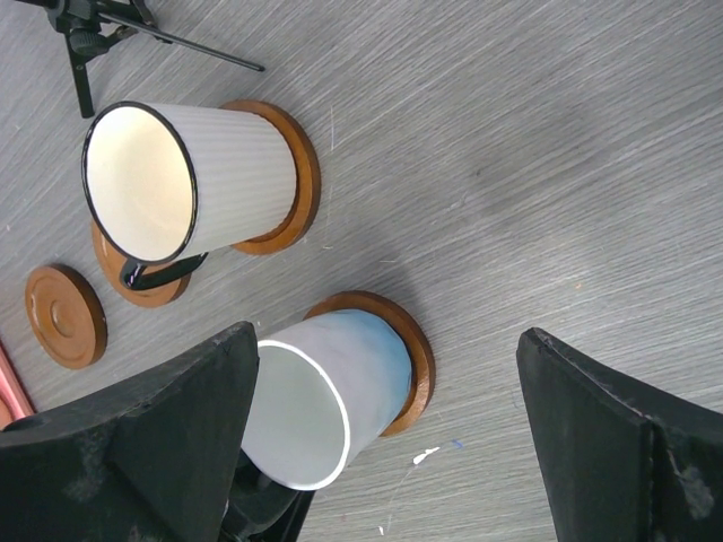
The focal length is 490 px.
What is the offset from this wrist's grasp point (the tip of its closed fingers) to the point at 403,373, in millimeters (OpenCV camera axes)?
(20, 45, 162)

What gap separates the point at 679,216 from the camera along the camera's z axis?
24.2 cm

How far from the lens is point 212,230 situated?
27.9 centimetres

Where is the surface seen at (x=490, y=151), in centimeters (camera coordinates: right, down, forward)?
(7.6, -7.0, 28.1)

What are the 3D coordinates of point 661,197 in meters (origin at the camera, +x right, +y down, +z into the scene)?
(0.157, -0.039, 0.245)

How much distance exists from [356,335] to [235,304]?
0.483 feet

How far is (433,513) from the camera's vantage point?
36.3 centimetres

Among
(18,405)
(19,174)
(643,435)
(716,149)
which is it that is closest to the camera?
(643,435)

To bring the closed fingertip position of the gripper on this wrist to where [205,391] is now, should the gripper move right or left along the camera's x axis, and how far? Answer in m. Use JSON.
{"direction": "left", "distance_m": 0.042}

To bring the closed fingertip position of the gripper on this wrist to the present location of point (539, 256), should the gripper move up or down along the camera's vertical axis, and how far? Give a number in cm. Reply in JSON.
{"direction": "up", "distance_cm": 2.8}

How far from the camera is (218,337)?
131 millimetres

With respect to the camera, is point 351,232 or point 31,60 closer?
point 351,232

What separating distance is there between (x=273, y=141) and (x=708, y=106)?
24.3cm

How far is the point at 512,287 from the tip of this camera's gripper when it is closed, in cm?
16.8

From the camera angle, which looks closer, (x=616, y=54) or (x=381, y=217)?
(x=616, y=54)

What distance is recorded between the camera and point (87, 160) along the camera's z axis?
291mm

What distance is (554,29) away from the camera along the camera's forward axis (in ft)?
0.82

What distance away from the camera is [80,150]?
1.478 feet

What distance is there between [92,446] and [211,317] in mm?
364

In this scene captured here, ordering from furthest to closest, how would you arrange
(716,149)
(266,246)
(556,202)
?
1. (266,246)
2. (556,202)
3. (716,149)

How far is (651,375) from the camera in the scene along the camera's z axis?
267mm

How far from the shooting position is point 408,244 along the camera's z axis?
12.63 inches

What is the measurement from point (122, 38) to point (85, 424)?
1.307ft

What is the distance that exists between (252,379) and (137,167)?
0.715 feet

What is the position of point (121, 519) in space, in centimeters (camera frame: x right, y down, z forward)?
(-3.7, 3.9, 7.8)

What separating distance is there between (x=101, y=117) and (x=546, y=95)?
0.24m

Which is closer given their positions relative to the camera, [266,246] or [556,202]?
[556,202]
